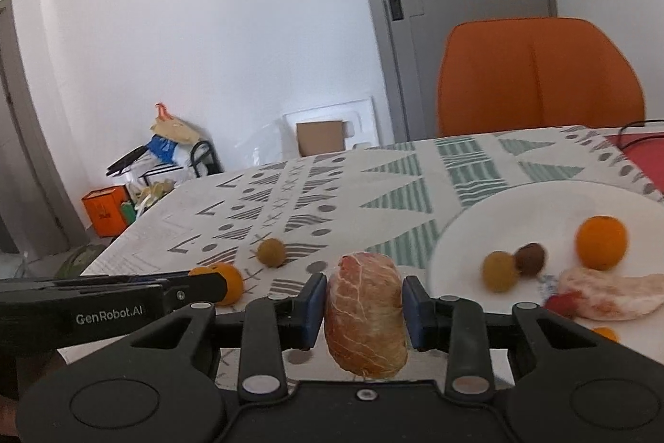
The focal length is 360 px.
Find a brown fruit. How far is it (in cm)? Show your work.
Pixel: (270, 255)
Opposite edges: (256, 253), (286, 253)
Apparent size = 286 - 256 = 30 px
True size ~ 2.8 cm
Depth = focal length * true size / apparent size = 360 * 2.8 / 30 = 33.6 cm
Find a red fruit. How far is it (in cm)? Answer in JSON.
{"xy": [562, 304], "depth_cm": 18.4}
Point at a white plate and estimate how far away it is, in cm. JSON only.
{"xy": [546, 214], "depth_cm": 26.5}
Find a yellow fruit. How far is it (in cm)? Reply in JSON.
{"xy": [602, 238], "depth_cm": 21.0}
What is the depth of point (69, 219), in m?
2.067
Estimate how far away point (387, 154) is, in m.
0.492
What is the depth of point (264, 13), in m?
1.521
